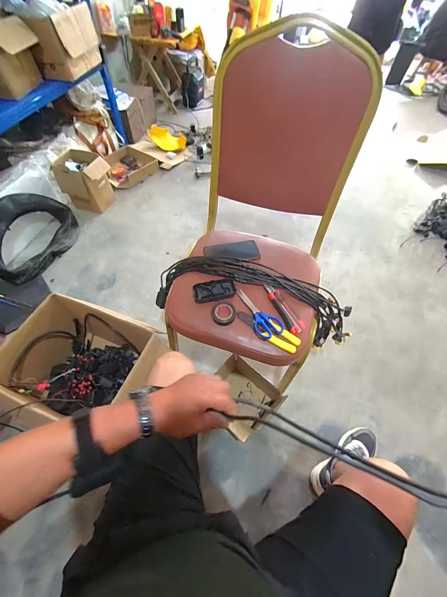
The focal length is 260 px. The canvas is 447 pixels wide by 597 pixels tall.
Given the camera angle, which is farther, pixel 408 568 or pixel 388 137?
pixel 388 137

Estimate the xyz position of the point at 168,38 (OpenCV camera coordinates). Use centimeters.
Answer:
(-38.1, -180.0, 171.9)

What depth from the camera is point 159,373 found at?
0.522 meters

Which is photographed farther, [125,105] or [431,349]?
[125,105]

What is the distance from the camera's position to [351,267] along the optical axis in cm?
132.4

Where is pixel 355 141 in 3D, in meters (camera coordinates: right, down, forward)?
(0.324, -0.386, 0.634)

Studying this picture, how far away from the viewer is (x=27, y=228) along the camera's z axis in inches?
50.42

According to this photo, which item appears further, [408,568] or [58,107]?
[58,107]

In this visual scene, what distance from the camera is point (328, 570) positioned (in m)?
0.412

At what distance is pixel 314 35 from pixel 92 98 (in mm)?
1501

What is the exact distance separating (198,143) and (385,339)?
1.718 metres

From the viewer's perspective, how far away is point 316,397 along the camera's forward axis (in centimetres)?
99.1

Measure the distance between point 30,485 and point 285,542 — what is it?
0.448 metres

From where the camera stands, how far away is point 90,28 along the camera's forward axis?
4.008 ft

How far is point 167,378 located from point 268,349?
241mm

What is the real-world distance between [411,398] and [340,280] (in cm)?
56.2

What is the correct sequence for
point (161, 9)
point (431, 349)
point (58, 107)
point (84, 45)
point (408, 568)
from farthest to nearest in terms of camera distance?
point (161, 9) > point (58, 107) > point (84, 45) > point (431, 349) > point (408, 568)

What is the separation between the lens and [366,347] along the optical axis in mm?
1057

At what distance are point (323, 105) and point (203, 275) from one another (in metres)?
0.512

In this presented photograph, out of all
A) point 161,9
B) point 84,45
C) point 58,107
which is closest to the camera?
point 84,45

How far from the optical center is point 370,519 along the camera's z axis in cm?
45.5

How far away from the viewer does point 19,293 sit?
1.211 m

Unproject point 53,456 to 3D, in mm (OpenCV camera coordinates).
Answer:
(-197, 182, 298)
